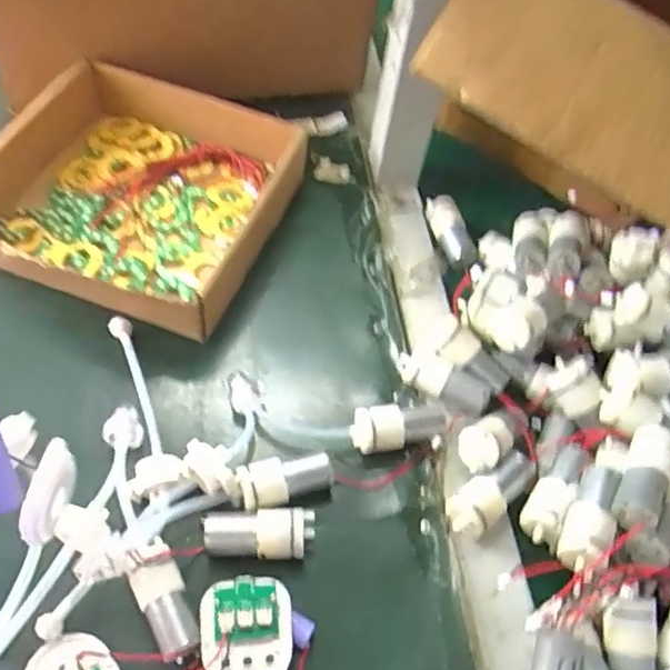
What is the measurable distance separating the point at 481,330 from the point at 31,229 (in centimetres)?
36.3

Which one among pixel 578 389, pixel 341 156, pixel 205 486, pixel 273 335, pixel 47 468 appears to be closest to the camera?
pixel 47 468

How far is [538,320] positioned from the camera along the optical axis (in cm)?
45.2

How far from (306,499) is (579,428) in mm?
188

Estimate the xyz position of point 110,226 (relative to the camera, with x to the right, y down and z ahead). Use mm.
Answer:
(-183, -88, 525)

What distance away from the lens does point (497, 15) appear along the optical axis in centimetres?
42.4

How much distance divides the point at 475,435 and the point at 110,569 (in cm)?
23.2

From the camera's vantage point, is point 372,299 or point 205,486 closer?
point 205,486

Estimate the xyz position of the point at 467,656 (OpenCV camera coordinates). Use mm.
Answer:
(75, 182, 362)

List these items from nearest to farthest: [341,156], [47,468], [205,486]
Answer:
[47,468]
[205,486]
[341,156]

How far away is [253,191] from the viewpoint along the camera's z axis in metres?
0.56

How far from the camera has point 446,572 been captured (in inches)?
15.44

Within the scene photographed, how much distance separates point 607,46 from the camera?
423 millimetres

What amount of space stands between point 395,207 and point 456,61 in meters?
0.17

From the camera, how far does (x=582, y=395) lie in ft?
1.44

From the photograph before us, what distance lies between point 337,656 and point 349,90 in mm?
508

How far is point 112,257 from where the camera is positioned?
503mm

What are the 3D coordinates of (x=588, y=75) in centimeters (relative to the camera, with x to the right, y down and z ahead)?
(16.1, -16.5, 42.2)

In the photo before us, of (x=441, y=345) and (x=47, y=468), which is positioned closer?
(x=47, y=468)

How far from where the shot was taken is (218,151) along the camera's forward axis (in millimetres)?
585

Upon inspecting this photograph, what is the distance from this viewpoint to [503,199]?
2.117 ft

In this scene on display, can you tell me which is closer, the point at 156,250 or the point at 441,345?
the point at 441,345

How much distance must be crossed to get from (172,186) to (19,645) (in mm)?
365
